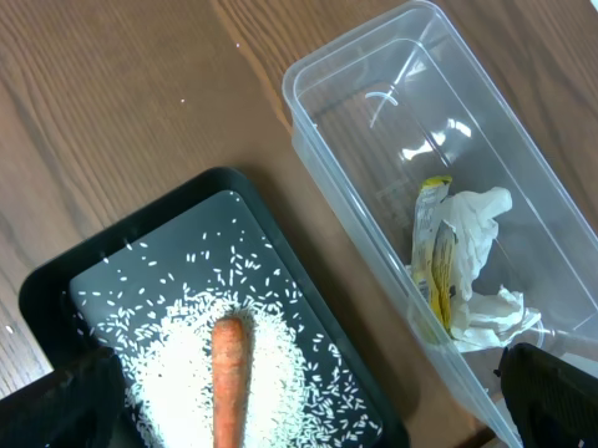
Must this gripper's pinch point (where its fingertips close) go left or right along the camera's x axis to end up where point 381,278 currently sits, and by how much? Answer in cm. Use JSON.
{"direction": "right", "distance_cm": 6.8}

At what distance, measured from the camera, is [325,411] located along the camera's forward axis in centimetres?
33.5

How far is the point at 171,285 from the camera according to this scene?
336mm

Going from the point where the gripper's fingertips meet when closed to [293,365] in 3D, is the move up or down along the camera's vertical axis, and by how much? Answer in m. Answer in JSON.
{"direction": "down", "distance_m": 0.084}

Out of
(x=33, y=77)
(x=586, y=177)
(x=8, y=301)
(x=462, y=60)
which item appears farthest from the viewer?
(x=586, y=177)

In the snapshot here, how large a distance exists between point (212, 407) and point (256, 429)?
4.0cm

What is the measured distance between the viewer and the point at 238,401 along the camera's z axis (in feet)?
1.05

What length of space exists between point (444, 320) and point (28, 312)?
0.981 feet

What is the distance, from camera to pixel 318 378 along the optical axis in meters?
0.34

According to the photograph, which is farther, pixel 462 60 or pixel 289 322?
pixel 289 322

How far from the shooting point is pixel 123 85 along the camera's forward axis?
35.6cm

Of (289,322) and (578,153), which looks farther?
(578,153)

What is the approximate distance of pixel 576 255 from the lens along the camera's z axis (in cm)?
29.5

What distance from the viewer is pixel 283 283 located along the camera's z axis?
0.34 m

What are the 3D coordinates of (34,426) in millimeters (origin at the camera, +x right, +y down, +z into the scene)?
(-46, 35, 70)

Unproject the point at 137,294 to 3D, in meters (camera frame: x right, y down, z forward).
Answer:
(-0.132, 0.058, 0.333)

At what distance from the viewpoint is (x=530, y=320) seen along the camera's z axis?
1.032ft

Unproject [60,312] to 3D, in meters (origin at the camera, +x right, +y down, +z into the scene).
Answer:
(-0.190, 0.071, 0.324)

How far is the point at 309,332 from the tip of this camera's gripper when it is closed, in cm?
25.3

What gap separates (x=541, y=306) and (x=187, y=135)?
0.35m

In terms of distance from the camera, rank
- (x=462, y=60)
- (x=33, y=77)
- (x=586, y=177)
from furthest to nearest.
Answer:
(x=586, y=177), (x=33, y=77), (x=462, y=60)

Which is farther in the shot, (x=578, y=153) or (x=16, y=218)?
(x=578, y=153)

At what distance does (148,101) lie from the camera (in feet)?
1.17

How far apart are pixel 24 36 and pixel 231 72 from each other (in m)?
0.18

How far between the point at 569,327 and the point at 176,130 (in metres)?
0.38

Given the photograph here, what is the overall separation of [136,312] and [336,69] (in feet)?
0.82

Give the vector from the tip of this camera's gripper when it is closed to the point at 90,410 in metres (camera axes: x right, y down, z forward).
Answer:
(-0.046, 0.006, -0.009)
